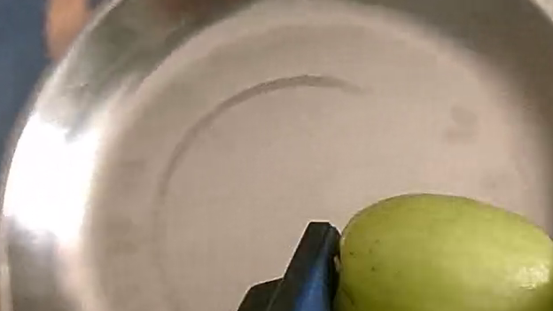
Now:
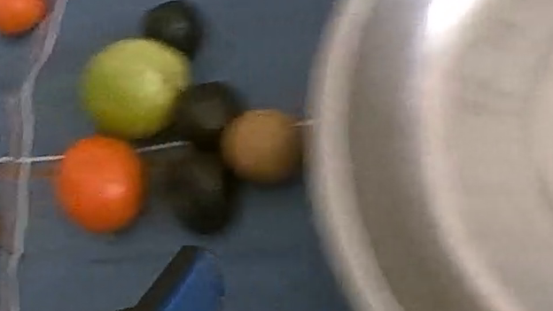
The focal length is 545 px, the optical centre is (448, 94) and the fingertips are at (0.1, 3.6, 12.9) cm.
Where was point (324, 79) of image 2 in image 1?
out of view
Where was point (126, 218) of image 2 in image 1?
out of view
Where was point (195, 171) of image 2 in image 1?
out of view
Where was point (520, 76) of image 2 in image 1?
[148, 208]
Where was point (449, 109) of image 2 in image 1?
[95, 257]
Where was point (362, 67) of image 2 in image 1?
[17, 244]
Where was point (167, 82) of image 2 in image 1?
out of view
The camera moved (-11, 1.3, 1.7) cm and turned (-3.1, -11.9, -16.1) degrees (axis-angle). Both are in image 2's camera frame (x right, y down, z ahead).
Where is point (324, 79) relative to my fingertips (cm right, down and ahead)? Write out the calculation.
Same point in image 1: out of view, so can't triangulate
Depth ≈ 16.4 cm
Right of the camera = (x - centre x) · depth / focal length = (324 - 448) · 16.4 / 545 = -3.7 cm
Down from the camera = (y - centre y) · depth / focal length = (79 - 94) · 16.4 / 545 = -0.5 cm
From the fingertips = (right, down, depth) - fingertips = (-3.7, -0.5, 16.4) - (0.1, 3.6, 12.9) = (-3.8, -4.1, 3.5) cm
Is that point where the fingertips would close? no
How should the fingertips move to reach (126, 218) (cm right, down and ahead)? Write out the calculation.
Same point in image 1: out of view, so can't triangulate
Depth ≈ 17.3 cm
Right of the camera ≈ -12.0 cm
Down from the camera ≈ 4.6 cm
From the fingertips = (right, down, depth) - fingertips = (-12.0, 4.6, 17.3) - (0.1, 3.6, 12.9) = (-12.1, 1.0, 4.4) cm
Is that point where the fingertips would close? no
